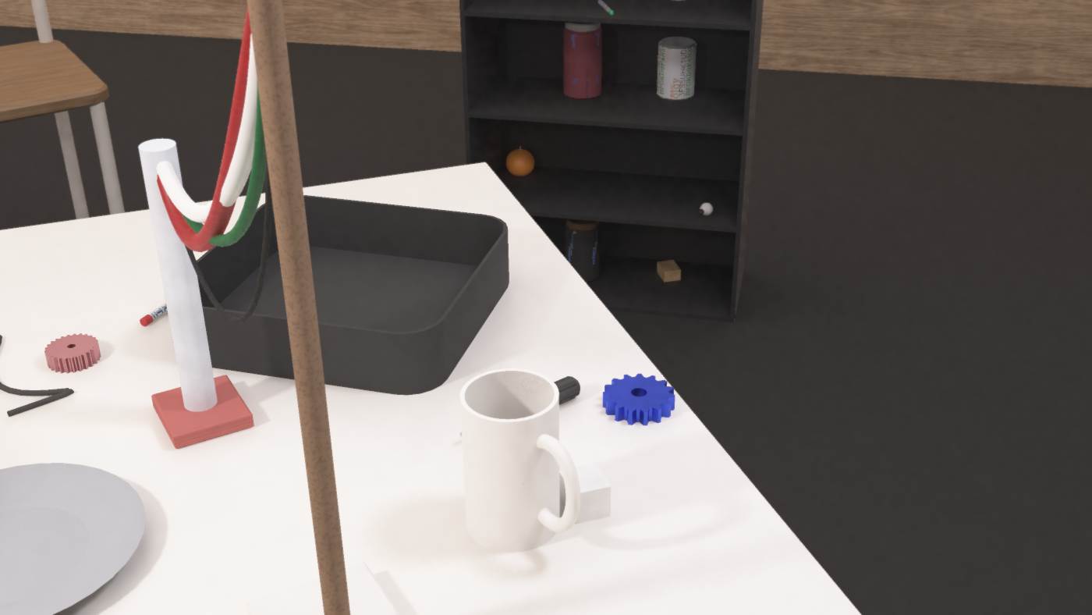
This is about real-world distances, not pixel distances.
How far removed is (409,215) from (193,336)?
0.331 m

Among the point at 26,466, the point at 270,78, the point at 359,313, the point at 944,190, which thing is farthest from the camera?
the point at 944,190

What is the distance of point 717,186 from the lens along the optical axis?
8.523 feet

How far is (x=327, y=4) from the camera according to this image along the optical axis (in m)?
4.163

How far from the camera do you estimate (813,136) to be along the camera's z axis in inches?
134.56

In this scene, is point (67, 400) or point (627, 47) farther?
point (627, 47)

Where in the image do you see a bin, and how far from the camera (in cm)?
(363, 289), 121.6 cm

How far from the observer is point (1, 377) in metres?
1.085

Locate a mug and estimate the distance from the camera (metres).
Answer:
(515,460), 0.835 metres

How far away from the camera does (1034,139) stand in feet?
11.106

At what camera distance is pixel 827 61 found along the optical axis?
12.765 feet

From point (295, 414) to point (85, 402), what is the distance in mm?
181

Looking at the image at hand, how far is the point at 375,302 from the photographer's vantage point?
1192 mm

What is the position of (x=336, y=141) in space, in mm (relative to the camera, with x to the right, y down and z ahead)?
(-575, -455, 3424)

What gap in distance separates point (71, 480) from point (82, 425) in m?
0.095

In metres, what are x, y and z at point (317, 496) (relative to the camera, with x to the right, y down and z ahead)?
(-0.132, 0.109, 0.717)

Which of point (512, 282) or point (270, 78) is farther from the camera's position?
point (512, 282)

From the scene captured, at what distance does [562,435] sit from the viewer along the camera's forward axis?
998mm

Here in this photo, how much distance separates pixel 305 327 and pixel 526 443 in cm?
21.8
